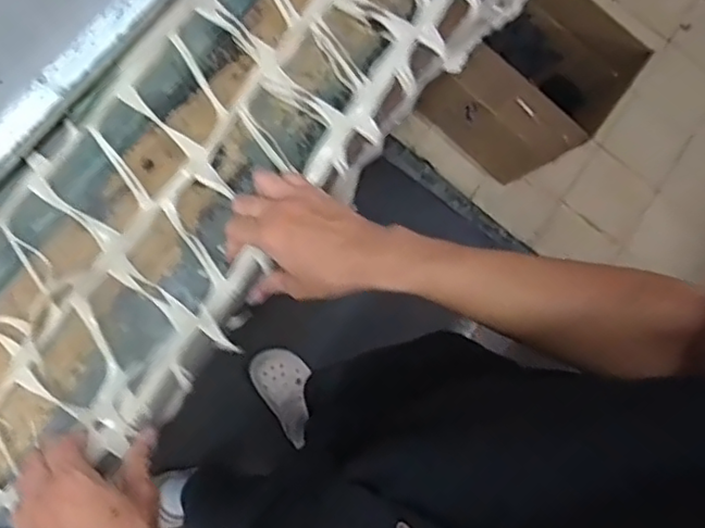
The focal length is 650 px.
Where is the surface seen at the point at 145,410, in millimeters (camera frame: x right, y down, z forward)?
(-172, 119, 529)

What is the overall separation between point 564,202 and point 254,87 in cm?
142.3

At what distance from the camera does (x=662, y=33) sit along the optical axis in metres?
1.97

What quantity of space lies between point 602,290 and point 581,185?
1447mm

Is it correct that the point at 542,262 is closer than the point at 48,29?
Yes

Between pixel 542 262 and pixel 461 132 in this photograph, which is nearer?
pixel 542 262

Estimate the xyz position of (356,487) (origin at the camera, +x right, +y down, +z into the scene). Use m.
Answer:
(0.000, 0.124, 0.379)

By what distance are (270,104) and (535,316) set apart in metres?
0.31

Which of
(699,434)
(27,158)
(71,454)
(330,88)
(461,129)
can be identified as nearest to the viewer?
(699,434)

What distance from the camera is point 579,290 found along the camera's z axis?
1.571 ft

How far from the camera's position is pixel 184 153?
58.7 cm

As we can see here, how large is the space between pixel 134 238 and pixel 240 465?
105.8 centimetres

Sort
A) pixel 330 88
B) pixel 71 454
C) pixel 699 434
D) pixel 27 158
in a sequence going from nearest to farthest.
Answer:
pixel 699 434 → pixel 71 454 → pixel 27 158 → pixel 330 88

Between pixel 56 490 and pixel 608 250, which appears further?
pixel 608 250

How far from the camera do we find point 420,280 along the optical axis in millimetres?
506

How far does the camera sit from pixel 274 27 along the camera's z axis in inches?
24.78

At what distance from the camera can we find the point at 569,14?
1537 millimetres

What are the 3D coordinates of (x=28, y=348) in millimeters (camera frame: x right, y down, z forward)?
(-267, 69, 515)

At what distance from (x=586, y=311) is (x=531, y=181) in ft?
4.71

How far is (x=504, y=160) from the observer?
1.70 m

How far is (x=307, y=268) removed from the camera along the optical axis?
52.1 centimetres

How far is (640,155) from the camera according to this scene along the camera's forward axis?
199.6 cm

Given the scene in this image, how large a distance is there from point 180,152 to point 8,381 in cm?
24.8
